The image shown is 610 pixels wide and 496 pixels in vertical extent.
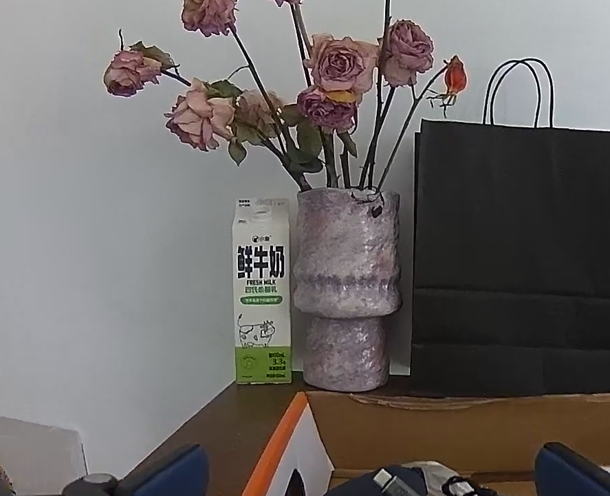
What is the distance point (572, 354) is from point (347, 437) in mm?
320

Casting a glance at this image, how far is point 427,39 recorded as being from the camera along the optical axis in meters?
0.507

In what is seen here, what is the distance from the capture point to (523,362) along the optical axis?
0.541 metres

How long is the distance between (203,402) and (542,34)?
2.421 feet

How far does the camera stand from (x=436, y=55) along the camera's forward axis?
659 millimetres

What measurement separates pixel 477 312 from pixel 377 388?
6.10 inches

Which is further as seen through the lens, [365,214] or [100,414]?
[100,414]

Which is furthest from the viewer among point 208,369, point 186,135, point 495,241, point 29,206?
point 29,206

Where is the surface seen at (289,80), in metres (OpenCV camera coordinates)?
(-0.026, -0.239, 0.707)

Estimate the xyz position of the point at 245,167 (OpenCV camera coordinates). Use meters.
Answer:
(-0.086, -0.116, 0.728)

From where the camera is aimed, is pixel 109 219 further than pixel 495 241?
Yes

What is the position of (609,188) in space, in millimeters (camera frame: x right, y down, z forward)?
(343, -78, 511)

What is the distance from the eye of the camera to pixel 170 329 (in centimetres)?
76.2

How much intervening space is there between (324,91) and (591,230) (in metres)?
0.332

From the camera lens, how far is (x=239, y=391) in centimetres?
60.4

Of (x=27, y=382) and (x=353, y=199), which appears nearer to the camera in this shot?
(x=353, y=199)

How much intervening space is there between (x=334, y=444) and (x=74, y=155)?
664 mm

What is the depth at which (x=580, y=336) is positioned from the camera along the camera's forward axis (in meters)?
0.524

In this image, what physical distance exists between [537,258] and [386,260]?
0.176 meters

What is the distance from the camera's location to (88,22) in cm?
78.2

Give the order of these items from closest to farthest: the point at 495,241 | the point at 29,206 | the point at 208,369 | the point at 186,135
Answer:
the point at 186,135
the point at 495,241
the point at 208,369
the point at 29,206

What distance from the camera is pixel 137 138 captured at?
0.765m

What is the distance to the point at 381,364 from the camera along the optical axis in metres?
0.613
